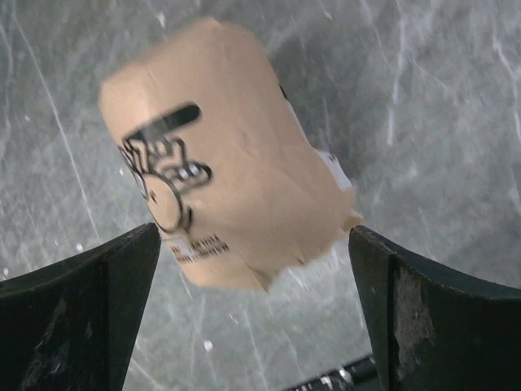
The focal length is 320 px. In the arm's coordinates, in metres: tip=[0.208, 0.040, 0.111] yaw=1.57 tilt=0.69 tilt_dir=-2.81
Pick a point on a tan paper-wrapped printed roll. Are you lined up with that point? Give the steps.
Tan paper-wrapped printed roll: at (248, 204)
Spot straight below the gripper: (263, 225)
Error right in the picture ≈ -0.007 m
Error up in the picture ≈ 0.010 m
Picture right, in the arm's axes = (cos(yaw), sin(yaw)) = (cos(1.57), sin(1.57)) = (0.001, 1.000)
Picture up, in the arm's axes = (-sin(yaw), cos(yaw)) = (-1.000, 0.001)
Move = error right × picture right + error up × picture up = -0.007 × (0.001, 1.000) + 0.010 × (-1.000, 0.001) = (-0.010, -0.007) m
Goal = tip + move = (0.208, 0.040) + (-0.010, -0.007) = (0.198, 0.033) m
Distance to move = √((-0.010)² + (-0.007)²) = 0.012 m
Lined up (within 0.02 m)? 0.012 < 0.02, so yes
